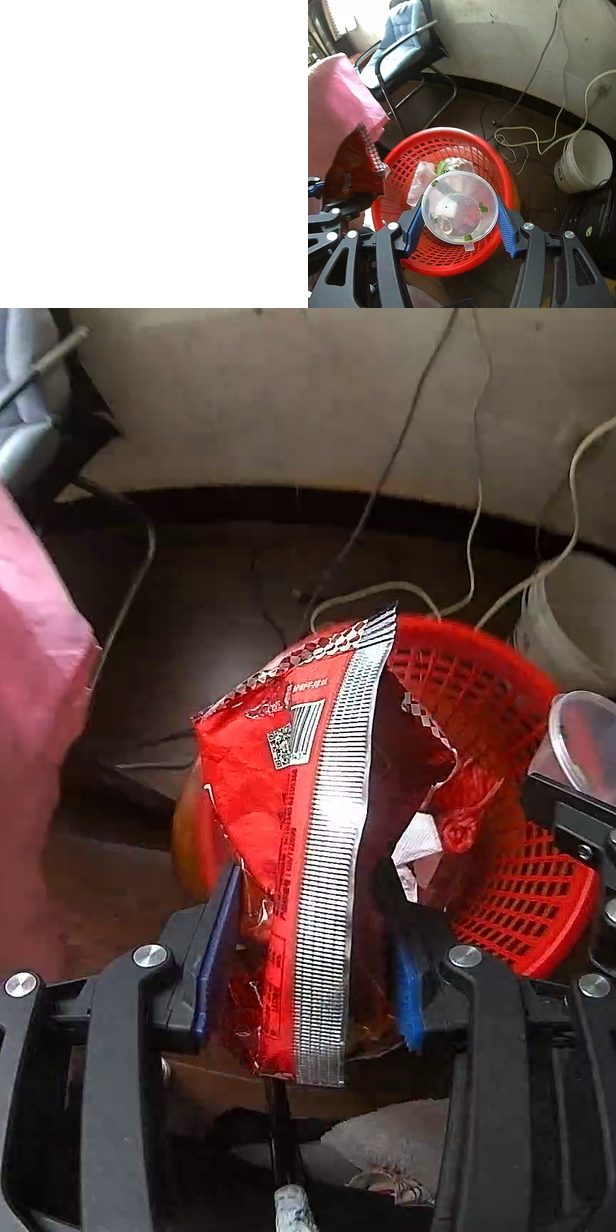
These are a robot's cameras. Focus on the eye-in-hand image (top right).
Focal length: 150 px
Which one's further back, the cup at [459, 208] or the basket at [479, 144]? It would be the basket.
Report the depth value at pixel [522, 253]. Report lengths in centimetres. Around 5.9 cm.
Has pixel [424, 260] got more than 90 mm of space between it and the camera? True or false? true
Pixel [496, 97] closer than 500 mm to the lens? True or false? false
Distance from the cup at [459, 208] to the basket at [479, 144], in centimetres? Roughly 10.4 cm in a straight line.
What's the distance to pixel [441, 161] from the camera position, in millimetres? 269 mm, roughly.
